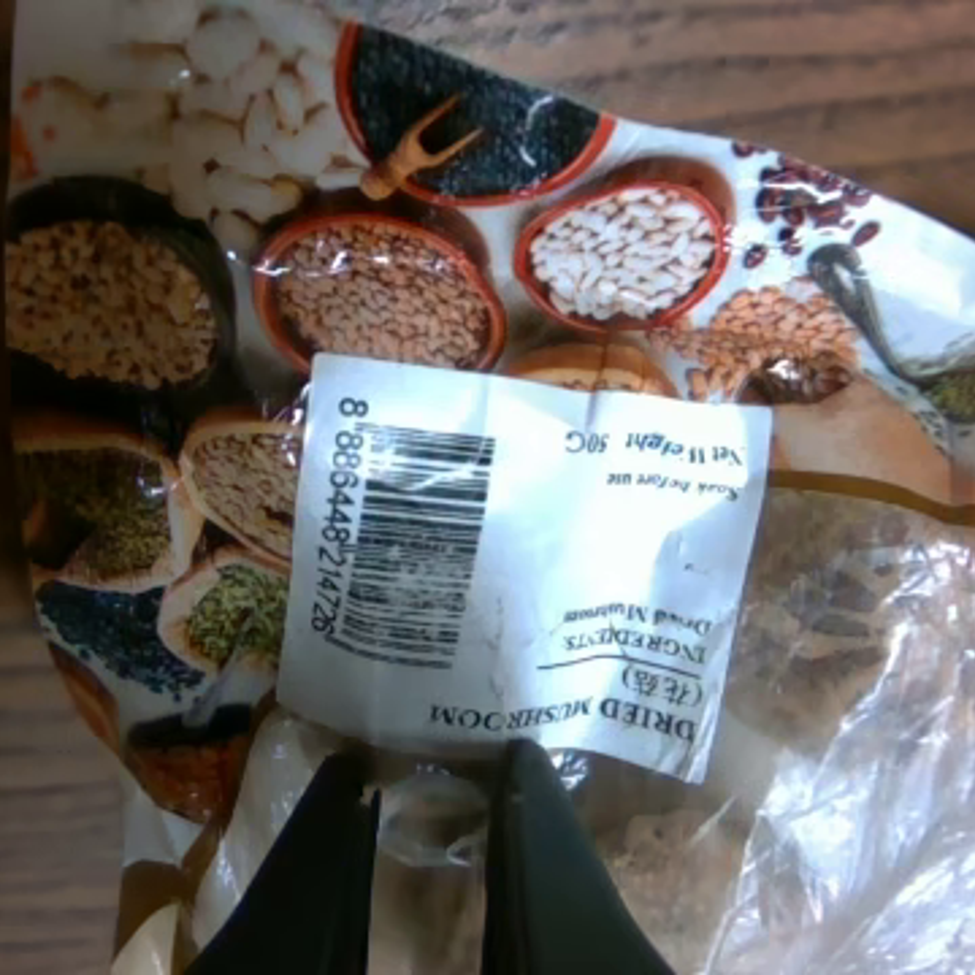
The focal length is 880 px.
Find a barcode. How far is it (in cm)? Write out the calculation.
Position in the image: (407, 532)
Opposite edges: (399, 661), (425, 432)
Size in the image = sqrt((425 - 399)^2 + (661 - 432)^2) = 230 px
True size ≈ 2.2 cm
Depth = focal length * true size / size in the image = 880 * 2.2 / 230 = 8.4 cm
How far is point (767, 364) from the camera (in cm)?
8.5
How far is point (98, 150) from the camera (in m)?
0.07
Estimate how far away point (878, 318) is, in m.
0.09
